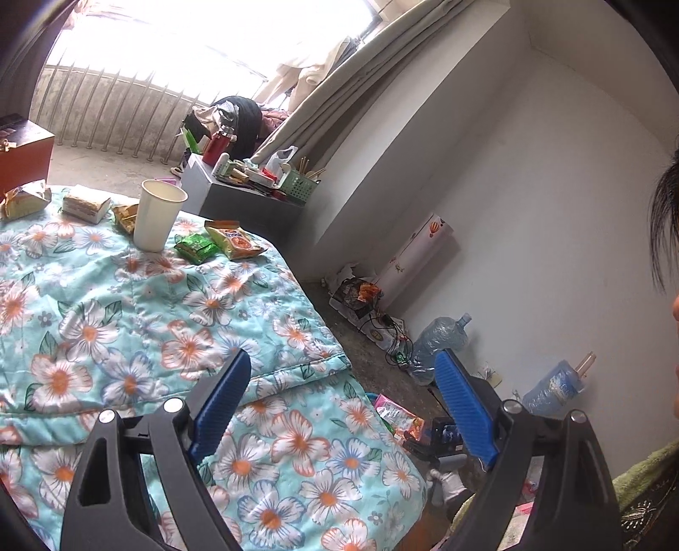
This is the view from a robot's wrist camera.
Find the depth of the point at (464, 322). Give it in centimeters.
138.9
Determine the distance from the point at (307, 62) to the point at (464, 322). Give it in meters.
2.031
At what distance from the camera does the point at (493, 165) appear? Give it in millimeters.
1360
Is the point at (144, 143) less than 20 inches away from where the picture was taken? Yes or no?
no
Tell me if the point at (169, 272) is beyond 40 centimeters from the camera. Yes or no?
no
